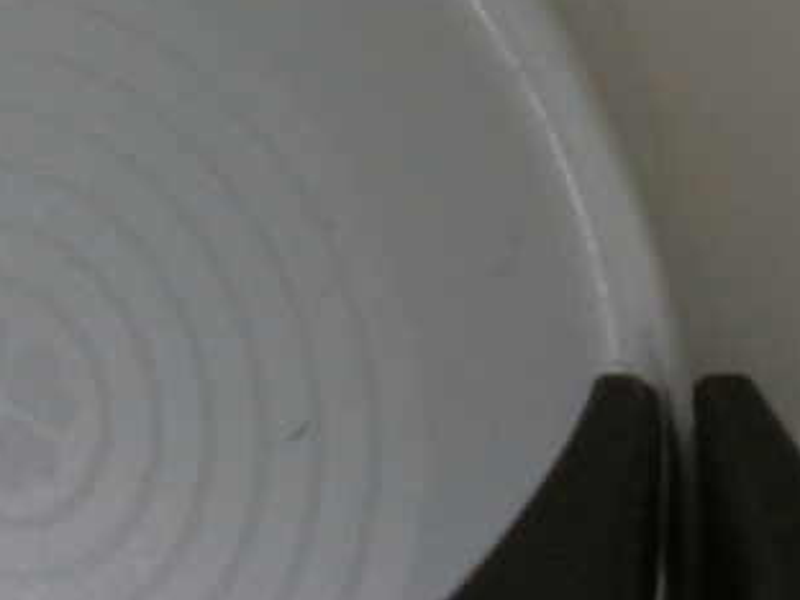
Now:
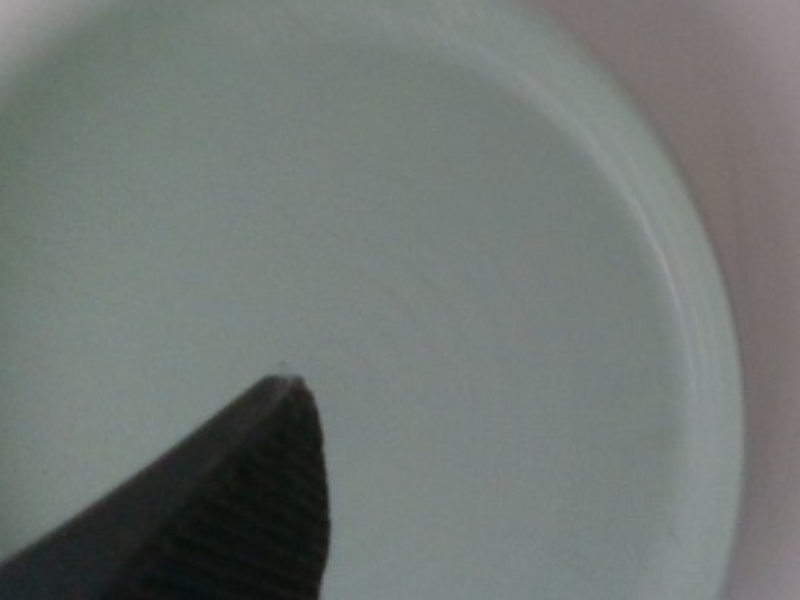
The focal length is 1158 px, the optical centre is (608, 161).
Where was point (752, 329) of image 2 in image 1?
[626, 78]
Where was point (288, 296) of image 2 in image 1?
out of view
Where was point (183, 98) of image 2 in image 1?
out of view
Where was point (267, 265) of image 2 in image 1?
out of view
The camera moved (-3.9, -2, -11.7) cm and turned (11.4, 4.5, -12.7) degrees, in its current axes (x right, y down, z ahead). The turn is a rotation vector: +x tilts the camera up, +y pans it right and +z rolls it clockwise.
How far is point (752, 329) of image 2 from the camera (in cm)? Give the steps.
Same point in image 1: (626, 78)
Lens distortion: small
Corrected for the turn = (626, 78) rotated by (-11.4, -4.5, 12.7) degrees = (528, 304)
Parallax in x = 528 - 752 = -224 px
Pixels from centre = 528 - 608 = -80 px
Depth = (focal length × move right - pixels from centre × move ahead) / parallax = (1158 × (-3.9) - (-80) × (-11.7)) / (-224) = (-4516.2 - 936) / (-224) = -5452.2 / (-224) = 24.3 cm
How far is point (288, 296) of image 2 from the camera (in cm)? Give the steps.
Same point in image 1: out of view, so can't triangulate
Estimated depth ≈ 25.5 cm
